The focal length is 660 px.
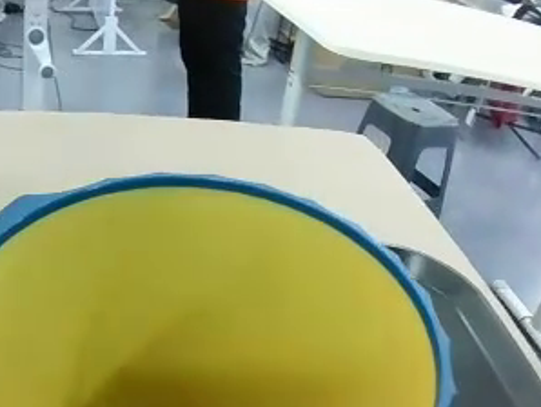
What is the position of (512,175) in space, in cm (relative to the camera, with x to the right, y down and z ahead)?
(119.1, -16.2, 309.7)

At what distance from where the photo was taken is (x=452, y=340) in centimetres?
37.4

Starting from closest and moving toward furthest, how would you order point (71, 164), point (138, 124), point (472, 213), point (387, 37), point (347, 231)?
point (347, 231) < point (71, 164) < point (138, 124) < point (387, 37) < point (472, 213)

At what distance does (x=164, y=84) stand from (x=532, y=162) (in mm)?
1931

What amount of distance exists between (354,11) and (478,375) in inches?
38.48

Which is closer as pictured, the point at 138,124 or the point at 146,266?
the point at 146,266

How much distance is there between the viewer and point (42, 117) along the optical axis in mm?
527

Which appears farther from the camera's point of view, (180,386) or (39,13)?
(39,13)

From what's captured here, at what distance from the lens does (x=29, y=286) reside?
10.8cm

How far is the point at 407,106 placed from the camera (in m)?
2.290

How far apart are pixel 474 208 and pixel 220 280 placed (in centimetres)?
269.5

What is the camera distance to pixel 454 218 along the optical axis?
256.4 centimetres

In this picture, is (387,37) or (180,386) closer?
(180,386)

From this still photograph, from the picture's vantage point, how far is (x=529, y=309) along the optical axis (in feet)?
6.920

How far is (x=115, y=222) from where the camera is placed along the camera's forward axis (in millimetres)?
118

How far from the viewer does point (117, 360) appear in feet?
0.432

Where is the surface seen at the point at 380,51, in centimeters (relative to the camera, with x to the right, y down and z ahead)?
(17.0, -23.2, 98.2)

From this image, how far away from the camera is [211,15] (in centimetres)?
174.5

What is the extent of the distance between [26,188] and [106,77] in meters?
2.566

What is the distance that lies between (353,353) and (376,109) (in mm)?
2196

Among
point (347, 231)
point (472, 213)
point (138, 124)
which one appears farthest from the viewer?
point (472, 213)

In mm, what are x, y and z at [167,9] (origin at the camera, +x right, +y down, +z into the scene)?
(-621, -1242, 4045)

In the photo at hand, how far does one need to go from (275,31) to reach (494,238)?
1766 millimetres
